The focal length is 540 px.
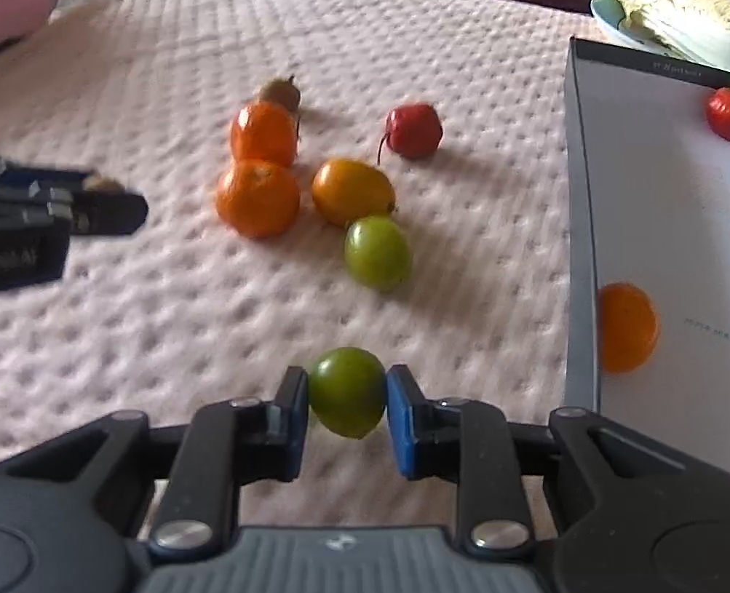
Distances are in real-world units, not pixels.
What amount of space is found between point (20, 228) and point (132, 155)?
215 millimetres

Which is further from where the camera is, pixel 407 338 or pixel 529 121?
pixel 529 121

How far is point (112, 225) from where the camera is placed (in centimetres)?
18.1

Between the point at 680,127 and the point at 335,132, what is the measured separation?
9.37 inches

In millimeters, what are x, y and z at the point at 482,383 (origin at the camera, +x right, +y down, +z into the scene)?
(44, 33, 199)

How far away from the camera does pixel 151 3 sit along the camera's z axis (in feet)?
1.68

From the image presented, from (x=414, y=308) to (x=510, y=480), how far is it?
0.15 m

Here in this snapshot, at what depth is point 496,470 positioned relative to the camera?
76 mm

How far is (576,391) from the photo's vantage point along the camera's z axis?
0.17 m

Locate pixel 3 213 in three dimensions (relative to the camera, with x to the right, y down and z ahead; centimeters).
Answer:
(-9.4, -2.0, 11.7)

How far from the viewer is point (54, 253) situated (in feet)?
0.43

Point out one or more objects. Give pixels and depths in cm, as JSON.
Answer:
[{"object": "small red fruit", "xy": [728, 112], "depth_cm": 29.0}, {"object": "smooth glossy green fruit", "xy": [346, 391], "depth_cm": 14.5}]

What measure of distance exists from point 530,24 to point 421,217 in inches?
11.74

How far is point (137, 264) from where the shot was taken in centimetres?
24.4

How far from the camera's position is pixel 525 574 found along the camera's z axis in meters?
0.05

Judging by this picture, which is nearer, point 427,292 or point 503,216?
point 427,292

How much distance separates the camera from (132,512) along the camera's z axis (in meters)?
0.08

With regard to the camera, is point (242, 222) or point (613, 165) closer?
point (242, 222)
